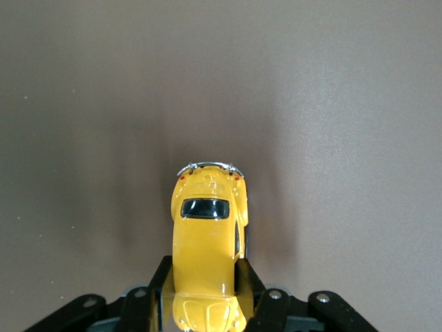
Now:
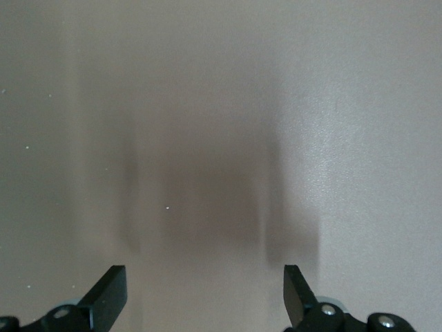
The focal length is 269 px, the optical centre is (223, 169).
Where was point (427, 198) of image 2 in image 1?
out of view
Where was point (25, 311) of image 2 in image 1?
[23, 124]
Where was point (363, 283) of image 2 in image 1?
[390, 34]
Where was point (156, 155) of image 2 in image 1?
out of view
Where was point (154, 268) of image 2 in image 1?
[158, 52]
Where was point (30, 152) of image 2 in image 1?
out of view
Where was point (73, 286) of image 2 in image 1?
[71, 88]
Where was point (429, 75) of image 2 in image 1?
out of view
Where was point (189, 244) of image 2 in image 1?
[196, 17]
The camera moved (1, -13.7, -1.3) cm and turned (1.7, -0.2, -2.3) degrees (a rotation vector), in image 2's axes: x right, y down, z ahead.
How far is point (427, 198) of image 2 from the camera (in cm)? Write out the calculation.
Same point in image 1: out of view, so can't triangulate
Estimated depth ≈ 15.3 cm
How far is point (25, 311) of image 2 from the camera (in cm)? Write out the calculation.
Same point in image 1: (23, 124)
Lens distortion: small
Without the rotation = (23, 124) rotated by (-1.7, 0.2, 2.3) degrees = (27, 124)
Parallax in y = 124 − 311 = -187 px
Pixels from centre = 124 − 169 = -45 px
Depth = (focal length × move down − pixels from centre × move ahead) / parallax = (269 × (-13.7) − (-45) × (-1.3)) / (-187) = (-3685.3 − 58.5) / (-187) = -3743.8 / (-187) = 20.0 cm
